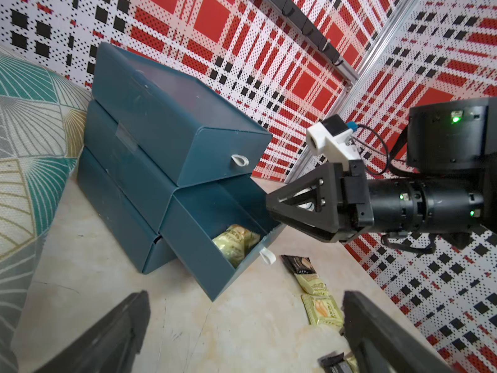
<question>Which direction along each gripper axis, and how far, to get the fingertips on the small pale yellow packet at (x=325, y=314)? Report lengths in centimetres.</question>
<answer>Right by 15.5 centimetres, then down by 30.2 centimetres, then forward by 19.1 centimetres.</answer>
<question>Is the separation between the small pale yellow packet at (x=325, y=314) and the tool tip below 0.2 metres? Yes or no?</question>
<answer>No.</answer>
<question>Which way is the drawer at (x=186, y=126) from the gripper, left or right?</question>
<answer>Left.</answer>
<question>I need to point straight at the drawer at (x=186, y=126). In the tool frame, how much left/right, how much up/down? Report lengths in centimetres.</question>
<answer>Left by 5.9 centimetres, then up by 4.1 centimetres.</answer>
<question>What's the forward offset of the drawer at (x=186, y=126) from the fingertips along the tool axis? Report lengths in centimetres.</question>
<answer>15.3 centimetres.</answer>
